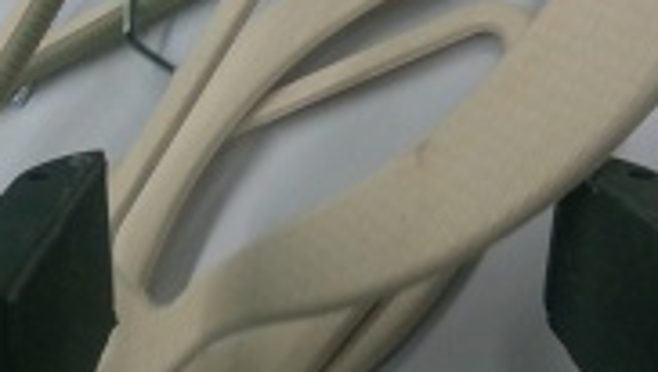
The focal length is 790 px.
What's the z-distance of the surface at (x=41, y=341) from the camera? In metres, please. 0.074 m.
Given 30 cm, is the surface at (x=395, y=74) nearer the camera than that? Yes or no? Yes.
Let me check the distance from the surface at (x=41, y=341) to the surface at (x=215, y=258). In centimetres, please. 8.7 cm.
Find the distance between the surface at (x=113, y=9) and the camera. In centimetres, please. 21.0 cm.
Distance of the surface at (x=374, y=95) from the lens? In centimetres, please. 16.2 cm.
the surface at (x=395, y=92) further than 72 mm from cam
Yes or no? Yes.
